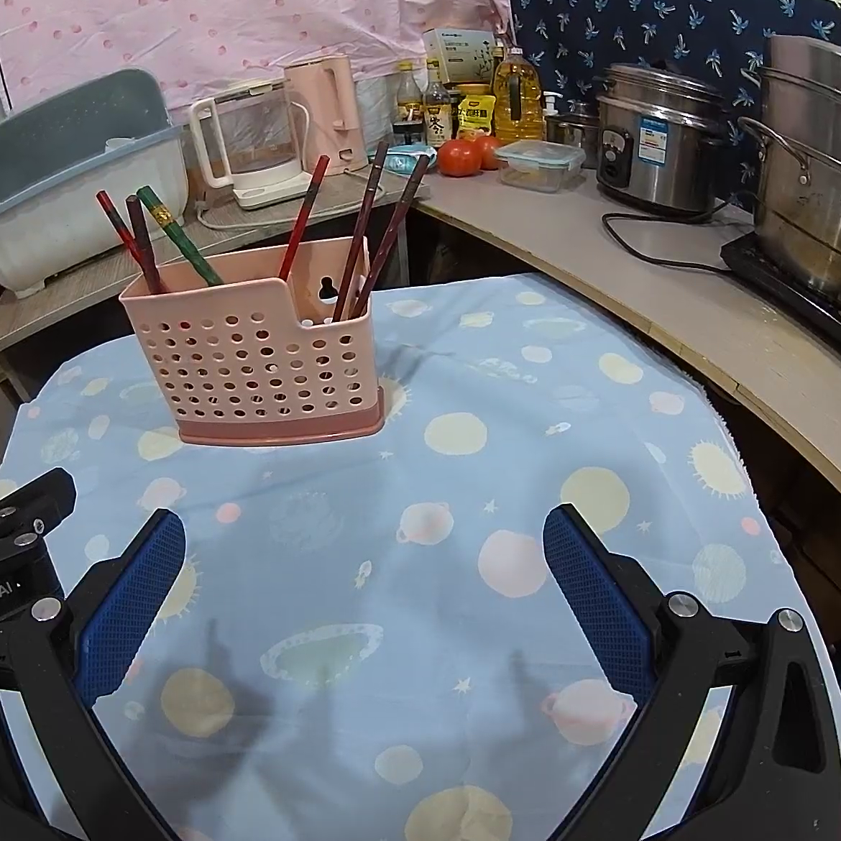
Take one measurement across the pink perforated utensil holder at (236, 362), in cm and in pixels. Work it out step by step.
Real span ≈ 16.1 cm
Edges: (237, 251), (264, 444)
Span in the image = √((264 - 237)² + (444 - 251)²) = 195 px
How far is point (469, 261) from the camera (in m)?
0.871
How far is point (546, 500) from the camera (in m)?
0.291
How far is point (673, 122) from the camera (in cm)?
48.3
